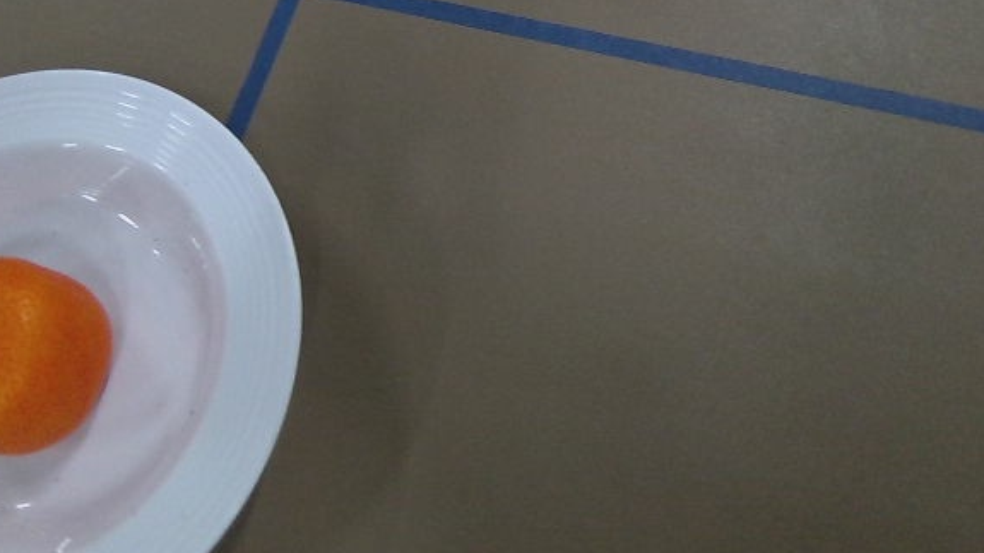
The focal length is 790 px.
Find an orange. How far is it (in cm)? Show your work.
Position in the image: (14, 331)
Opposite edges: (17, 259), (17, 452)
Span in pixels = 452 − 259 = 193 px
Real span ≈ 6.8 cm
Depth = focal length × real span / span in pixels = 790 × 6.8 / 193 = 27.8 cm
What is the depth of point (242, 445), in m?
0.271
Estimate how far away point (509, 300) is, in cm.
31.2
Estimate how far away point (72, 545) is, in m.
0.275
